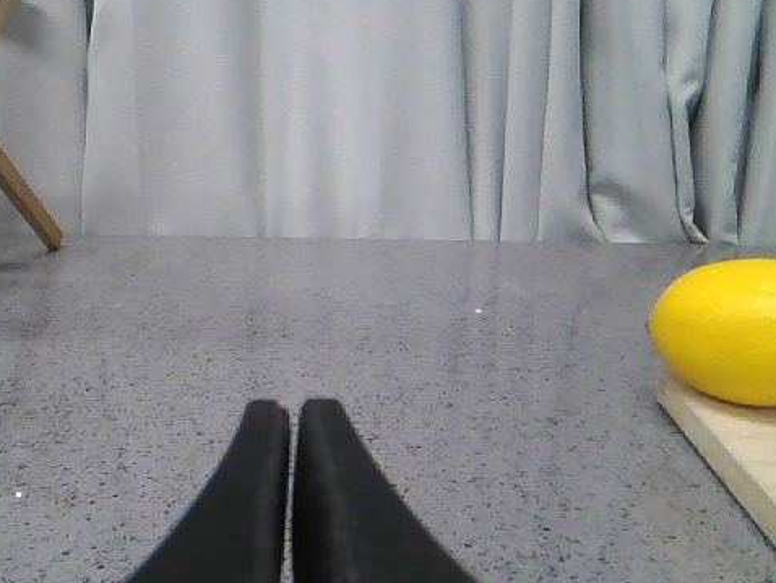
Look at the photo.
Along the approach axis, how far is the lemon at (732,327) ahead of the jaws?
Something like 21.0 centimeters.
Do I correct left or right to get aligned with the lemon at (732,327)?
I'm going with right.
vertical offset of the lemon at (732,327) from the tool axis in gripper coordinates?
Shift 8.9 centimeters down.
